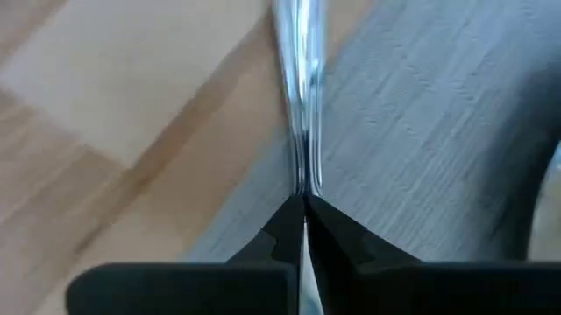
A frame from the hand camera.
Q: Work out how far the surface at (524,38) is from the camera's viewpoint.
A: 5.8 in
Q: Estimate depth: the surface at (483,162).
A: 5.9 in
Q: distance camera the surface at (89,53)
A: 3.3 in
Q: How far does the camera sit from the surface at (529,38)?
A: 5.9 in
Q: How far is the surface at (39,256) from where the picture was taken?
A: 3.4 in
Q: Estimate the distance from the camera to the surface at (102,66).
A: 3.3 in
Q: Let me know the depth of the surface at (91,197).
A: 3.5 in
